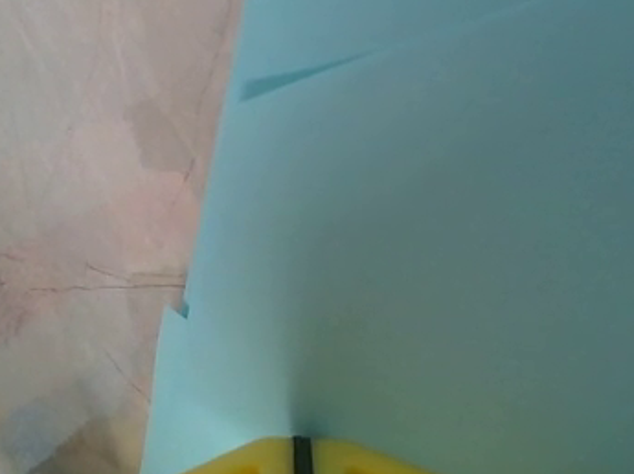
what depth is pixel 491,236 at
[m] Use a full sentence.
Seen from the camera, pixel 491,236 lies at a depth of 0.064 m.
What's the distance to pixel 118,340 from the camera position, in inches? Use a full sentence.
Seen from the camera, pixel 118,340 lies at a depth of 4.7 in.
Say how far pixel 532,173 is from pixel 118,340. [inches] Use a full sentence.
The vector from pixel 532,173 to pixel 118,340 has a length of 3.3 in.
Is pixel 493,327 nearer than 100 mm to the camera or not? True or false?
True
